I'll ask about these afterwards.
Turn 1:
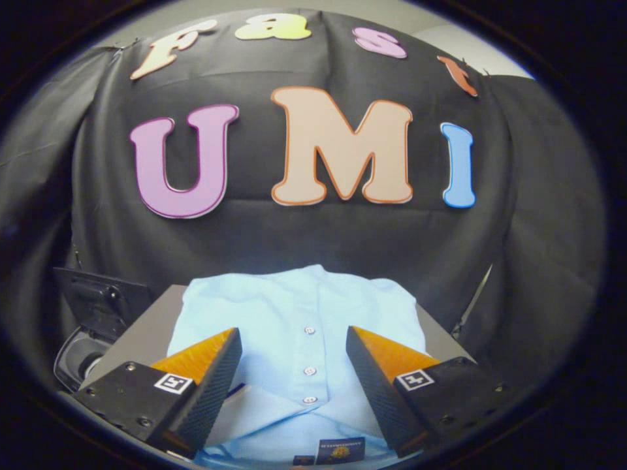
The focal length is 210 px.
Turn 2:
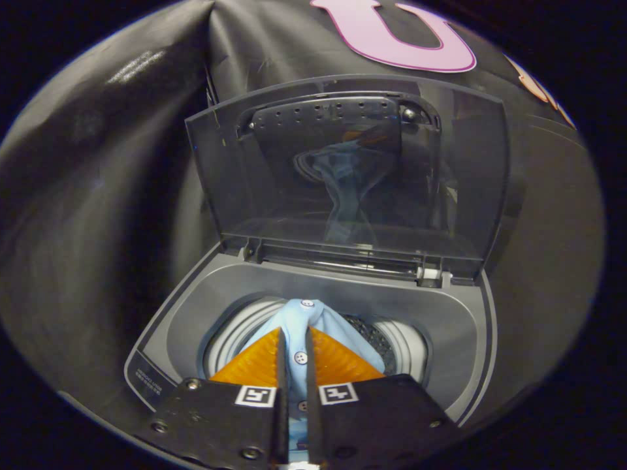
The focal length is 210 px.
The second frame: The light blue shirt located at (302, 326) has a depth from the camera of 0.130 meters.
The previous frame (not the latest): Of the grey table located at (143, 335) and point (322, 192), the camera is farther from point (322, 192).
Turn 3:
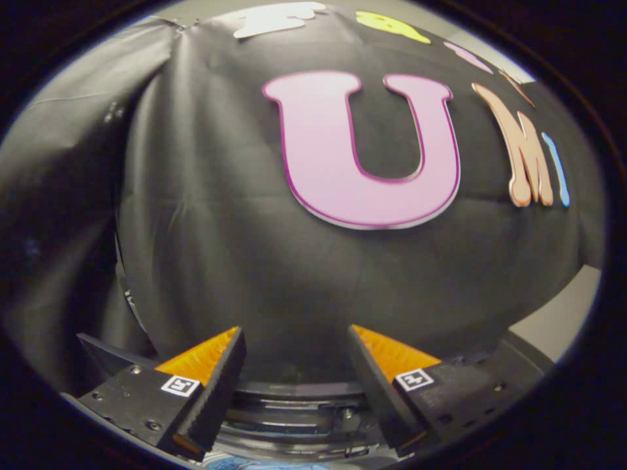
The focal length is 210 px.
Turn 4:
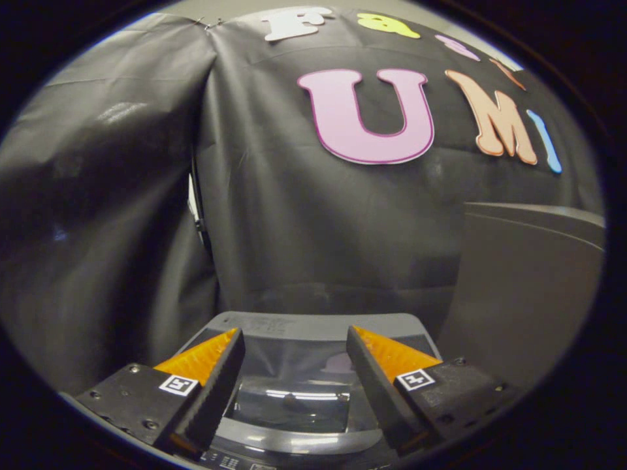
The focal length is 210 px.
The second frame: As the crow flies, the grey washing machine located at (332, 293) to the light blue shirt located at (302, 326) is 0.105 meters.
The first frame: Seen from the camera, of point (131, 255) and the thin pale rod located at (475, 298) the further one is the thin pale rod located at (475, 298).
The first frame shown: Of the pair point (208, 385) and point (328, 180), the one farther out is point (328, 180).
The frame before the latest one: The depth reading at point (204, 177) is 0.244 meters.
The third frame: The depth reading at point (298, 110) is 0.236 meters.
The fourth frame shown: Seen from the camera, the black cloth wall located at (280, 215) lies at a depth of 0.389 meters.
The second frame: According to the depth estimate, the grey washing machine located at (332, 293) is 0.231 meters from the camera.
